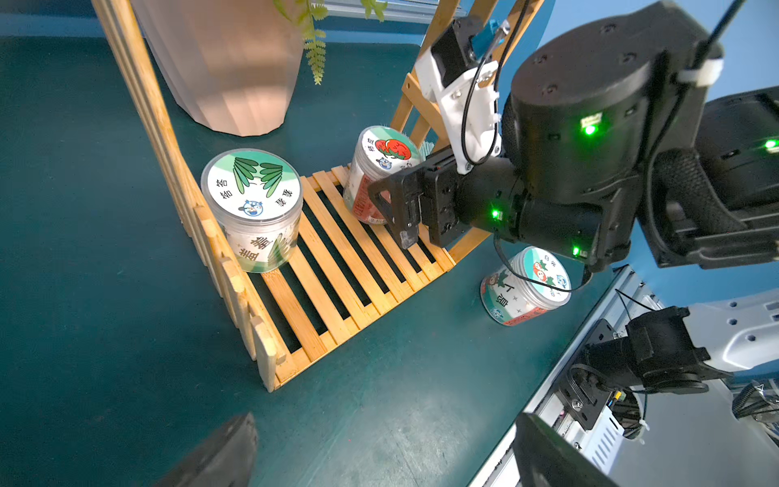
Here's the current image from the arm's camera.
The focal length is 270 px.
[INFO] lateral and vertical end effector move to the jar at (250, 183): 5 inches to the left; 2 inches up.
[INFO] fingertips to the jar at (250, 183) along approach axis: 7 inches.
